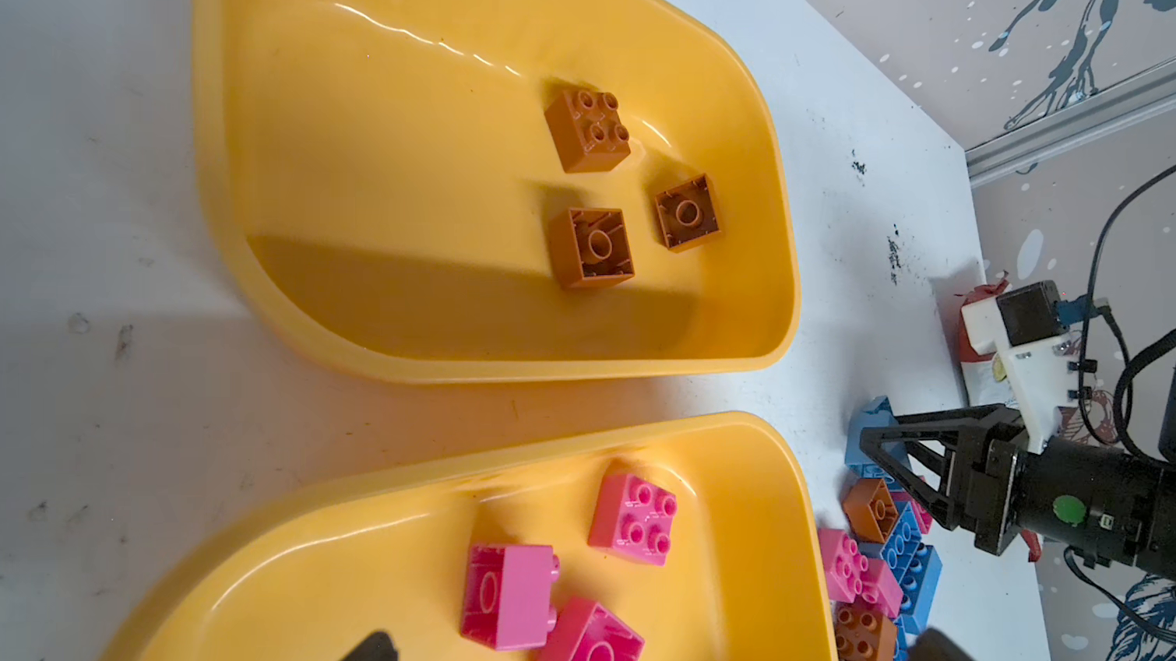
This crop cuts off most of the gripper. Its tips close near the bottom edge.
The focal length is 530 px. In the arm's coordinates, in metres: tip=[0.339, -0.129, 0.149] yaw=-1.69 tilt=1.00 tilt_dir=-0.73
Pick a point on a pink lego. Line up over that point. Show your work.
Pink lego: at (511, 572)
Spot straight below the gripper: (409, 591)
Gap right in the picture ≈ 0.022 m
Gap up in the picture ≈ 0.007 m
Picture right, in the arm's axes = (cos(yaw), sin(yaw)) = (cos(-1.69), sin(-1.69)) = (-0.119, -0.993)
Picture up, in the arm's axes = (-sin(yaw), cos(yaw)) = (0.993, -0.119)
Move = gap right × picture right + gap up × picture up = 0.022 × (-0.119, -0.993) + 0.007 × (0.993, -0.119) = (0.004, -0.023) m
New position = tip + move = (0.339, -0.129) + (0.004, -0.023) = (0.343, -0.152) m
Distance to move = √(0.004² + (-0.023)²) = 0.023 m
Already lined up (within 0.02 m)? 0.023 ≥ 0.02, so no
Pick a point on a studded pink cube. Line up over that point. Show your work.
Studded pink cube: at (635, 508)
Spot straight below the gripper: (409, 591)
Gap right in the picture ≈ 0.088 m
Gap up in the picture ≈ 0.028 m
Picture right, in the arm's axes = (cos(yaw), sin(yaw)) = (cos(-1.69), sin(-1.69)) = (-0.119, -0.993)
Picture up, in the arm's axes = (-sin(yaw), cos(yaw)) = (0.993, -0.119)
Move = gap right × picture right + gap up × picture up = 0.088 × (-0.119, -0.993) + 0.028 × (0.993, -0.119) = (0.017, -0.091) m
New position = tip + move = (0.339, -0.129) + (0.017, -0.091) = (0.356, -0.220) m
Distance to move = √(0.017² + (-0.091)²) = 0.093 m
Already lined up (within 0.02 m)? 0.093 ≥ 0.02, so no
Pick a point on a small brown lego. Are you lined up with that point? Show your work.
Small brown lego: at (589, 135)
Spot straight below the gripper: (409, 591)
Gap right in the picture ≈ 0.051 m
Gap up in the picture ≈ 0.190 m
Picture right, in the arm's axes = (cos(yaw), sin(yaw)) = (cos(-1.69), sin(-1.69)) = (-0.119, -0.993)
Picture up, in the arm's axes = (-sin(yaw), cos(yaw)) = (0.993, -0.119)
Move = gap right × picture right + gap up × picture up = 0.051 × (-0.119, -0.993) + 0.190 × (0.993, -0.119) = (0.183, -0.073) m
New position = tip + move = (0.339, -0.129) + (0.183, -0.073) = (0.522, -0.202) m
Distance to move = √(0.183² + (-0.073)²) = 0.197 m
Lined up (within 0.02 m)? 0.197 ≥ 0.02, so no
